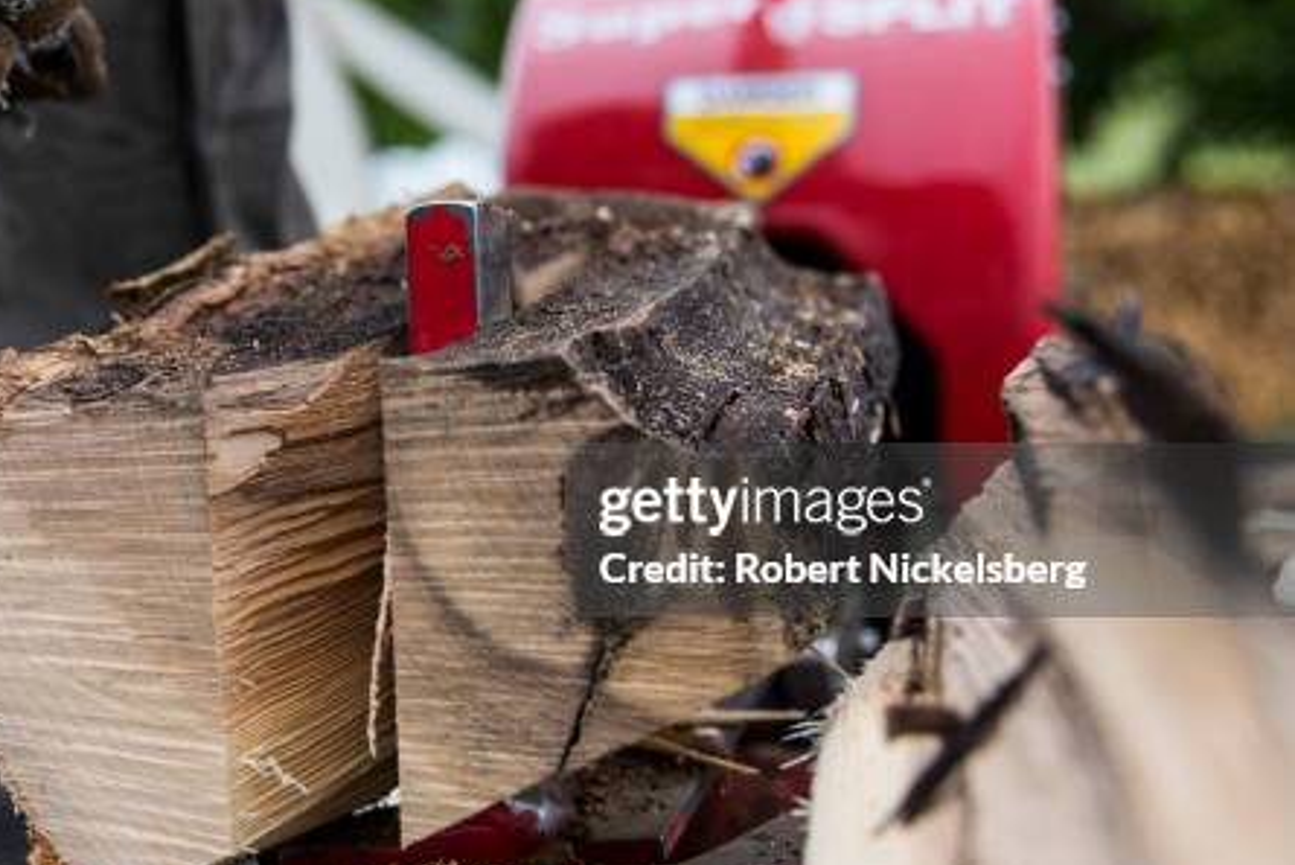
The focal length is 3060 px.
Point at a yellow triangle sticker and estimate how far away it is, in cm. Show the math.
Pixel: (758, 123)
Edge pixels: (664, 132), (854, 117)
Size in pixels = sqrt((854 - 664)^2 + (132 - 117)^2) = 191 px
True size: about 8.4 cm
Depth = focal length * true size / size in pixels = 3060 * 8.4 / 191 = 134.6 cm
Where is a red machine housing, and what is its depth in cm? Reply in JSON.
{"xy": [848, 126], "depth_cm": 134.2}
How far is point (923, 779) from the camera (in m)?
0.72
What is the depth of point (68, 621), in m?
0.84
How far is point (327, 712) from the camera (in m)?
0.85
